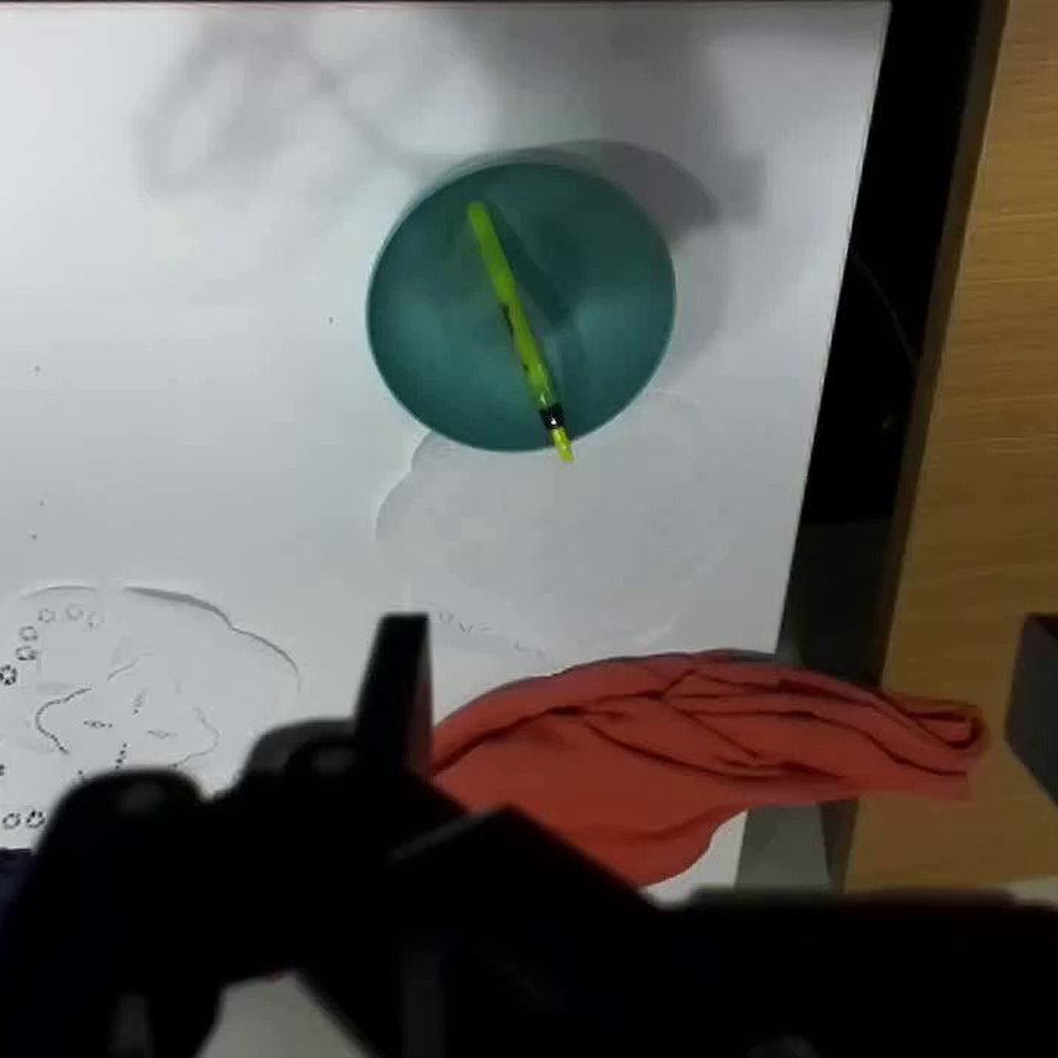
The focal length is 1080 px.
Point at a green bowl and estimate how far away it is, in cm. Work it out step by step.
Location: (429, 332)
Edges: (439, 434), (603, 176)
Apparent size = sqrt((603 - 439)^2 + (434 - 176)^2) = 306 px
Actual size ≈ 17.4 cm
Distance = focal length * actual size / apparent size = 1080 * 17.4 / 306 = 61.4 cm
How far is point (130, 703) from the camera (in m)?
0.77
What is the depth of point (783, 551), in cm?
79.7
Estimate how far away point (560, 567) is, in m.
0.77
